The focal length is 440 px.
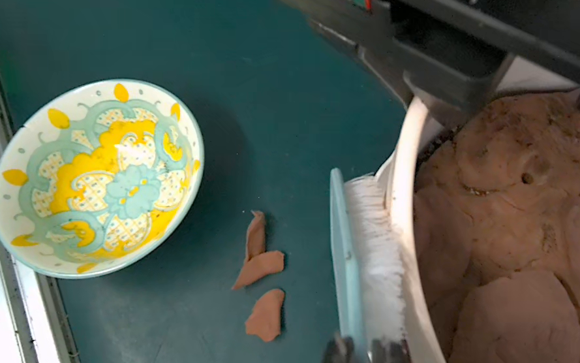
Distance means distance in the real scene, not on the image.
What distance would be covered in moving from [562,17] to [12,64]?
1.448ft

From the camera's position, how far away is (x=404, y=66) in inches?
4.62

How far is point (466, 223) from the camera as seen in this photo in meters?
0.196

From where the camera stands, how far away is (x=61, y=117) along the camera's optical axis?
33.5 centimetres

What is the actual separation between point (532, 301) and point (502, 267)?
0.058 ft

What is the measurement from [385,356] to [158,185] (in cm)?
29.0

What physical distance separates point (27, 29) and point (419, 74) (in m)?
0.421

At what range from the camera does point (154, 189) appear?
347 millimetres

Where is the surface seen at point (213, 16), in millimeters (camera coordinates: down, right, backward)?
(-145, -69, -410)

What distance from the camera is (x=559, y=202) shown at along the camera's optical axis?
0.192 m

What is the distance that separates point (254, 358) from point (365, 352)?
23.6 centimetres

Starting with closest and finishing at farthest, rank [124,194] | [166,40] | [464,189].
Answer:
[464,189], [124,194], [166,40]

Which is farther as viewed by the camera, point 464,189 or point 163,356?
point 163,356

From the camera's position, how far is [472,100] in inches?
4.34

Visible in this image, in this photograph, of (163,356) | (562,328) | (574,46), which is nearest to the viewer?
(574,46)

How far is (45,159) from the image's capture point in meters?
0.337

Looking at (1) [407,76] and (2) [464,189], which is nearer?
(1) [407,76]

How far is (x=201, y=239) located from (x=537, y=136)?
0.238 meters

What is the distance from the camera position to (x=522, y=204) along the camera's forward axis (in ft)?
0.633

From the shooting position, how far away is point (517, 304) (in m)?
0.178

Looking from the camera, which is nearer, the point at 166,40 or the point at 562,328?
the point at 562,328

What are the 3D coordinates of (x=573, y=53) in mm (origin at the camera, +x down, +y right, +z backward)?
(-25, 60, -83)

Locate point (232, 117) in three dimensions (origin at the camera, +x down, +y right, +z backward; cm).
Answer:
(-5.2, -4.5, -37.2)
